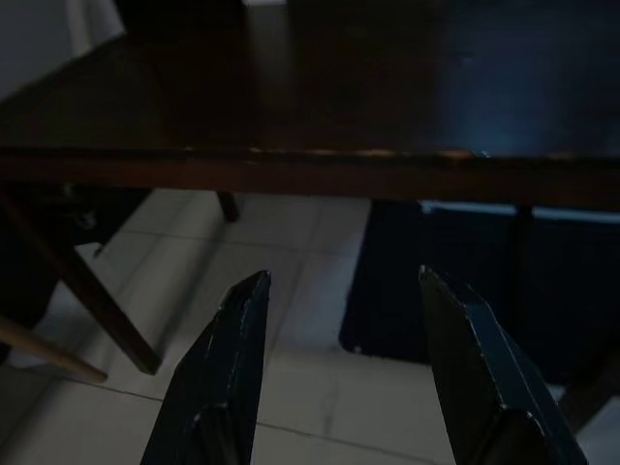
1. Between pixel <256, 300> and pixel <351, 322>, what's closest to the camera? Use a full sentence.
Weighing pixel <256, 300> against pixel <351, 322> for camera distance, the nearer is pixel <256, 300>.
2. What's the depth to pixel <169, 320>? Use a full sentence.
Measured from the camera, pixel <169, 320> is 103.7 cm away.
3. Is it pixel <474, 307> or pixel <349, 326> that's closer to the camera? Use a full sentence.
In this photo, of pixel <474, 307> and pixel <349, 326>, the one closer to the camera is pixel <474, 307>.
4. Depth check: which is nearer the camera, pixel <300, 329> or pixel <447, 405>? Use a full sentence.
In the comparison between pixel <300, 329> and pixel <447, 405>, the closer to the camera is pixel <447, 405>.
5. Judging from the image, how far is pixel <474, 307> from pixel <447, 405>? Use a full sentence.
The estimated distance from pixel <447, 405> to pixel <474, 307> is 2.4 cm.
6. Tell me the distance between pixel <300, 329> and pixel <256, 300>. Use a full sentence.
The segment joining pixel <300, 329> and pixel <256, 300> has a length of 89.4 cm.
7. I need the actual distance from pixel <169, 320> to pixel <349, 326>, not the on-screen one. Use a full sentence.
Pixel <169, 320> and pixel <349, 326> are 47.4 cm apart.
